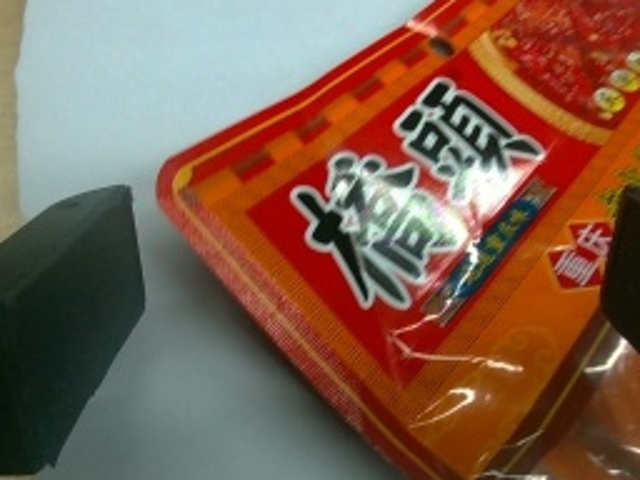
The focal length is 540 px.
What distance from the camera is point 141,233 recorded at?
0.371 ft

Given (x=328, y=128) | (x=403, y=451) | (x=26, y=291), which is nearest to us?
(x=26, y=291)

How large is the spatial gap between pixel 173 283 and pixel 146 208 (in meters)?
0.018

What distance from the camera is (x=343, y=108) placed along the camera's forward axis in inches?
5.11

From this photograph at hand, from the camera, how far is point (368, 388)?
0.099m

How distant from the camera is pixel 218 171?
0.364 ft

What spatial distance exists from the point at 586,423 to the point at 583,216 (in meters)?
0.049

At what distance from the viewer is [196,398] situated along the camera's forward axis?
0.330ft

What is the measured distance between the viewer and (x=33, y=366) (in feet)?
0.219

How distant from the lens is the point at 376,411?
0.098 m

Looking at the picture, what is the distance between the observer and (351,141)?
12.5cm

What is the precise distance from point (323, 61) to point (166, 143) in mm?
49

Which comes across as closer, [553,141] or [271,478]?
[271,478]

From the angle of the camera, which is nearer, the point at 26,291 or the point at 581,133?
the point at 26,291

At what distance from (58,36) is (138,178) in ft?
0.145

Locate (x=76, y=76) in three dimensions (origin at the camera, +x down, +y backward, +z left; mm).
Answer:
(-38, -127, 56)

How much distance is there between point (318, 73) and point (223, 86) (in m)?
0.025

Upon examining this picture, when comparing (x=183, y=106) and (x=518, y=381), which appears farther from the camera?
(x=183, y=106)

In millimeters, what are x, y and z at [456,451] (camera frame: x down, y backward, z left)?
(38, -96, -24)

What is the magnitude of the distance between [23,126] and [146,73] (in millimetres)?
30

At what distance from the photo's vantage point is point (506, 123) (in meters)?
0.138

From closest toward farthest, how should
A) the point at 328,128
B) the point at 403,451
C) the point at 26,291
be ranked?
the point at 26,291 < the point at 403,451 < the point at 328,128

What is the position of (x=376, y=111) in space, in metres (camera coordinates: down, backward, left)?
(-0.031, -0.132, -0.014)
